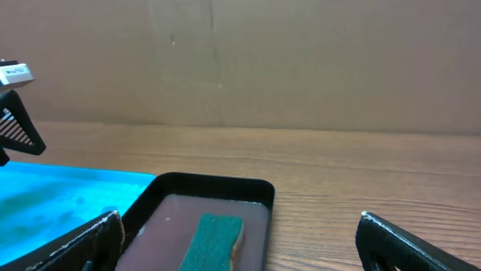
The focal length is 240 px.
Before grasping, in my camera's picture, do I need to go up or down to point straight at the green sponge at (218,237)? down
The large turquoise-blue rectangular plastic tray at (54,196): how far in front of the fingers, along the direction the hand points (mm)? 254
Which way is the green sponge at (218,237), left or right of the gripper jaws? left
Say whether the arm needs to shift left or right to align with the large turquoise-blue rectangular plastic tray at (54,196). left
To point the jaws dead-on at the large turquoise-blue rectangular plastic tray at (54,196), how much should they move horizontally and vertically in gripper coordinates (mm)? left by 313, down by 193
